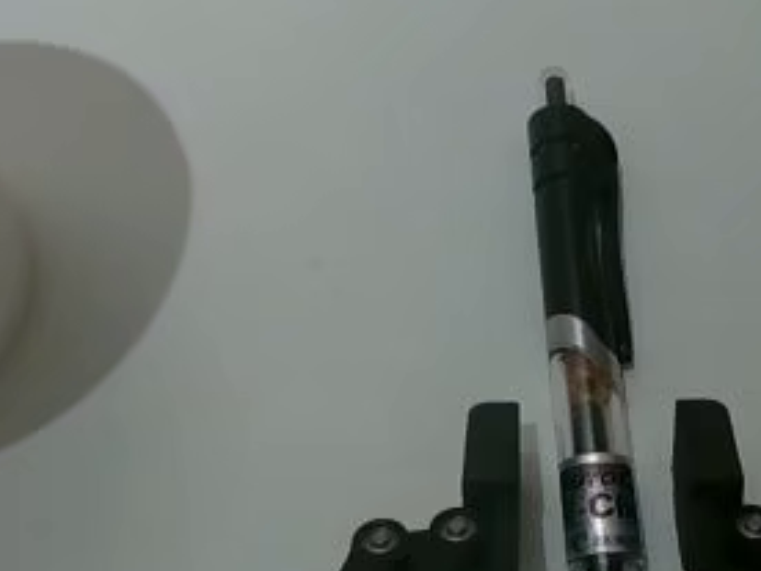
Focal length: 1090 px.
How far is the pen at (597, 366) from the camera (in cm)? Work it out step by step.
Actual span ≈ 1.3 cm
Edge pixels: (552, 370), (627, 364)
Span in the image = sqrt((627 - 552)^2 + (370 - 364)^2) = 75 px
Depth = focal length * actual span / span in the image = 1090 * 1.3 / 75 = 18.9 cm
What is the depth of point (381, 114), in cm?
22.0
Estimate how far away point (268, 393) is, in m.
0.190
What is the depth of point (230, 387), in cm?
19.1
